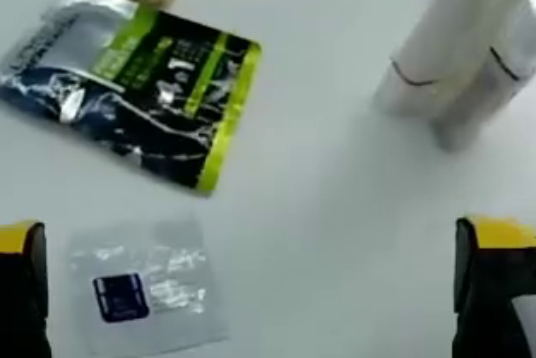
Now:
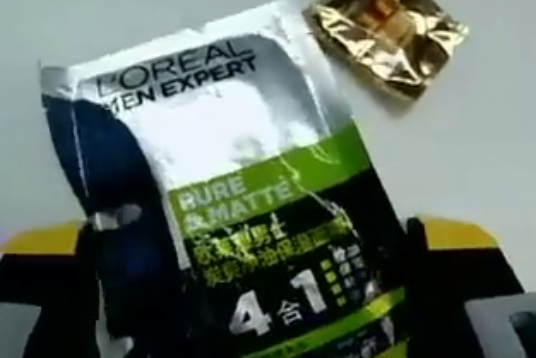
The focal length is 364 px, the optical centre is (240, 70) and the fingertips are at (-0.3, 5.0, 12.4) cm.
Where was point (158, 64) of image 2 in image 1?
[34, 40]
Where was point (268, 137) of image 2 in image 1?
[105, 38]
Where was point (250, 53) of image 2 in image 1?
[77, 12]
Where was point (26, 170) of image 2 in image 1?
out of view
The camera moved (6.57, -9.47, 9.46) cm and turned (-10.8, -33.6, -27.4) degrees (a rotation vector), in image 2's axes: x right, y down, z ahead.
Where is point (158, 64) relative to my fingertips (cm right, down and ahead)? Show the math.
Same point in image 1: (34, 40)
Lens distortion: too large to triangulate
Estimated depth ≈ 14.9 cm
Right of the camera = (x − centre x) × depth ÷ focal length = (158 − 240) × 14.9 ÷ 364 = -3.4 cm
Down from the camera = (y − centre y) × depth ÷ focal length = (64 − 70) × 14.9 ÷ 364 = -0.2 cm
From the fingertips = (right, down, depth) − fingertips = (-3.4, -0.2, 14.9) − (-0.3, 5.0, 12.4) = (-3.1, -5.2, 2.5) cm
Would closing now pinch that exact spot? no
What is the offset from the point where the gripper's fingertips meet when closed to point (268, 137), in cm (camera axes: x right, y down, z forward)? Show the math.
Same point in image 1: (105, 38)
Lens distortion: small
With the camera's turn undone = (105, 38) rotated by (10.8, 33.6, 27.4) degrees = (365, -40)
Disparity in y = -40 − 137 = -177 px
Pixels from centre = -40 − 70 = -110 px
Depth = (focal length × move down − pixels from centre × move ahead) ÷ disparity = (364 × (-9.47) − (-110) × 9.46) ÷ (-177) = (-3447.08 − (-1040.6)) ÷ (-177) = -2406.48 ÷ (-177) = 13.6 cm
Right of the camera = (x − centre x) × depth ÷ focal length = (268 − 240) × 13.6 ÷ 364 = 1.0 cm
Down from the camera = (y − centre y) × depth ÷ focal length = (137 − 70) × 13.6 ÷ 364 = 2.5 cm
From the fingertips = (right, down, depth) − fingertips = (1.0, 2.5, 13.6) − (-0.3, 5.0, 12.4) = (1.3, -2.5, 1.2) cm
Would closing now pinch that exact spot? no
